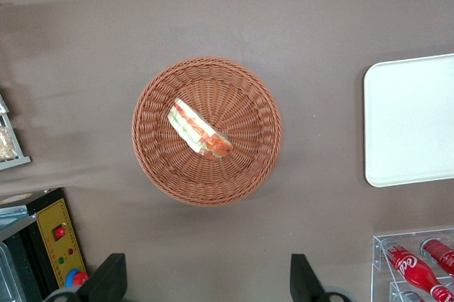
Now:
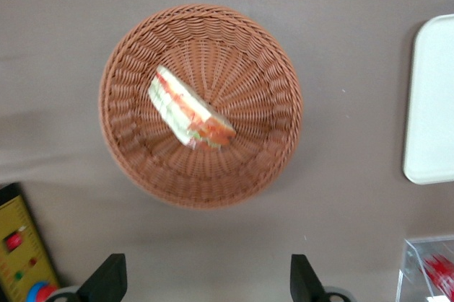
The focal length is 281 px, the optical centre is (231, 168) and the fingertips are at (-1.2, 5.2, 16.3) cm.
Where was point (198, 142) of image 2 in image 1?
[205, 151]
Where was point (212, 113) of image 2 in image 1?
[216, 131]
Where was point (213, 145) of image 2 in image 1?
[216, 155]
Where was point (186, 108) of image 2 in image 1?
[197, 127]
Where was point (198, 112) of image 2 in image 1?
[206, 130]
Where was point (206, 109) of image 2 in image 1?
[211, 128]
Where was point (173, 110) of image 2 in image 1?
[187, 129]
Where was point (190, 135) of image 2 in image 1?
[200, 145]
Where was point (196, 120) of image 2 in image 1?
[204, 136]
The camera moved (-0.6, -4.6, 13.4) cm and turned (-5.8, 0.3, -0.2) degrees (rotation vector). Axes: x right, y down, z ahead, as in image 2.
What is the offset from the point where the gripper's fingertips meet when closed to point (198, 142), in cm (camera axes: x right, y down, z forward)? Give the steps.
Match in image 1: (205, 151)
Lens distortion: small
Without the rotation = (205, 151) rotated by (5.8, -0.3, 0.2) degrees = (203, 122)
Disparity in y = 122 - 142 = -20 px
Pixels from centre = 122 - 168 = -46 px
Depth = (focal length * move down - pixels from centre * move ahead) / disparity = (281 * (-4.6) - (-46) * 13.4) / (-20) = (-1292.6 - (-616.4)) / (-20) = -676.2 / (-20) = 33.8 cm
Right of the camera = (x - centre x) * depth / focal length = (198 - 231) * 33.8 / 281 = -4.0 cm
Down from the camera = (y - centre y) * depth / focal length = (142 - 168) * 33.8 / 281 = -3.1 cm
Offset = (right, down, depth) - fingertips = (-4.0, -3.1, 33.8) - (-1.2, 5.2, 16.3) = (-2.8, -8.3, 17.5) cm
Is that point where the fingertips would close? no
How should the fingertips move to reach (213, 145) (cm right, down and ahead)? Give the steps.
Match in image 1: (216, 155)
Lens distortion: small
Without the rotation = (216, 155) rotated by (5.8, -0.3, 0.2) degrees = (214, 126)
Disparity in y = 126 - 145 = -19 px
Pixels from centre = 126 - 168 = -42 px
Depth = (focal length * move down - pixels from centre * move ahead) / disparity = (281 * (-4.6) - (-42) * 13.4) / (-19) = (-1292.6 - (-562.8)) / (-19) = -729.8 / (-19) = 38.4 cm
Right of the camera = (x - centre x) * depth / focal length = (213 - 231) * 38.4 / 281 = -2.5 cm
Down from the camera = (y - centre y) * depth / focal length = (145 - 168) * 38.4 / 281 = -3.1 cm
Offset = (right, down, depth) - fingertips = (-2.5, -3.1, 38.4) - (-1.2, 5.2, 16.3) = (-1.3, -8.3, 22.1) cm
Is that point where the fingertips would close? no
